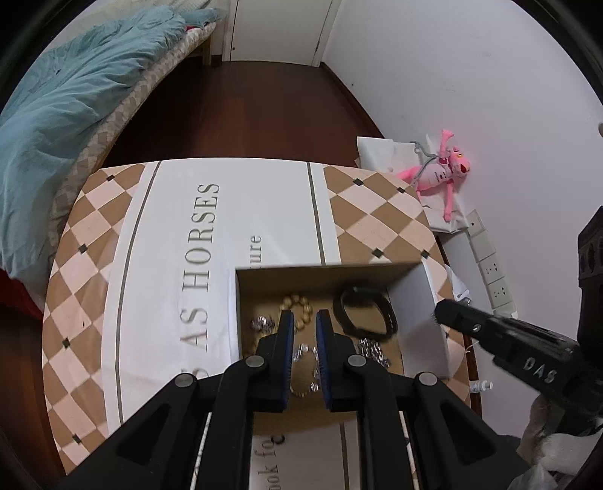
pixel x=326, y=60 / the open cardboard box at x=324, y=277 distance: 2.318 metres
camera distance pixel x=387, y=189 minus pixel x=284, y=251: 0.088 metres
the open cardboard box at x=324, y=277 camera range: 0.197 metres
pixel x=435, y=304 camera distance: 0.184 metres
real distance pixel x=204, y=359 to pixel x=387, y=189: 0.342 metres
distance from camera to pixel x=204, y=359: 0.186 metres
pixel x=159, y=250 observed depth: 0.220 metres
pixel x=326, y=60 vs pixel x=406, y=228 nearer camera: pixel x=406, y=228
